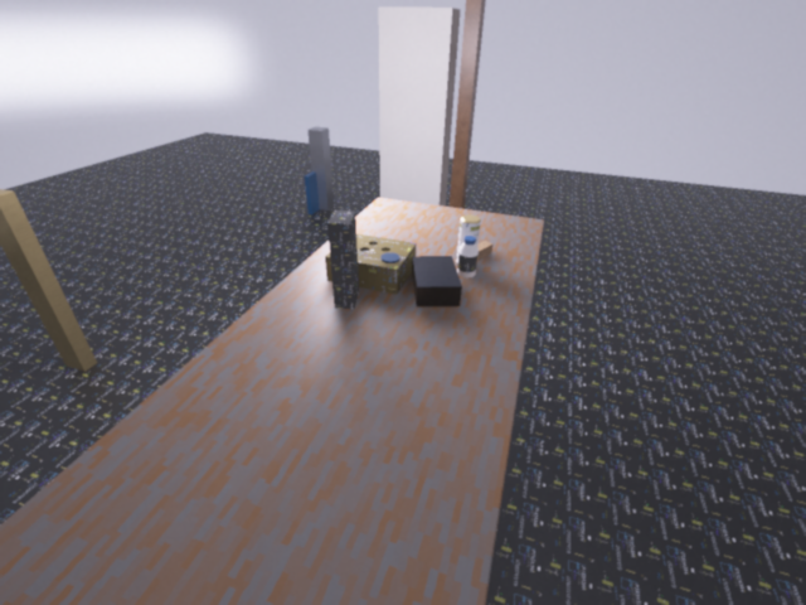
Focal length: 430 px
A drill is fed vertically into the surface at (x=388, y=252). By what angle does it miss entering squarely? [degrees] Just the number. 6
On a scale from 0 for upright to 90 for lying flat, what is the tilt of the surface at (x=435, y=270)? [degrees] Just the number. 90
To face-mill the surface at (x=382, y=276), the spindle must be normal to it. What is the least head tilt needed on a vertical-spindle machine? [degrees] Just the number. 90
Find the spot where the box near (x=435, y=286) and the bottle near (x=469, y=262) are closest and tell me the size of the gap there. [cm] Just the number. 2.0
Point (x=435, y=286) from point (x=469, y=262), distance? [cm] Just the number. 17.3
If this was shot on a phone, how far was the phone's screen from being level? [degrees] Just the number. 57
